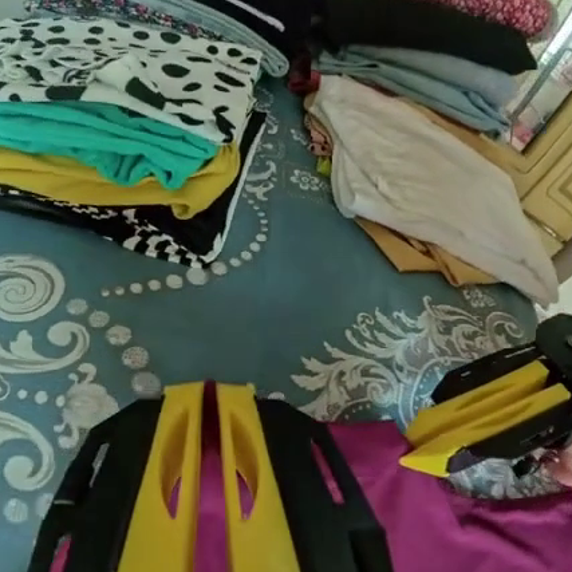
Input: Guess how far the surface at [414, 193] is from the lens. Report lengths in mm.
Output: 463
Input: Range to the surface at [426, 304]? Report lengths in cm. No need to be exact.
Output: 41
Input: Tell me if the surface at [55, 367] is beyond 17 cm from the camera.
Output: yes
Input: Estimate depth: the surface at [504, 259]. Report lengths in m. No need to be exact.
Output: 0.49
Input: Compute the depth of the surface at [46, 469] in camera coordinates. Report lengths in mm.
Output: 175
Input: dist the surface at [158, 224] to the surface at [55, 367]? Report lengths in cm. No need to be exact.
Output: 15
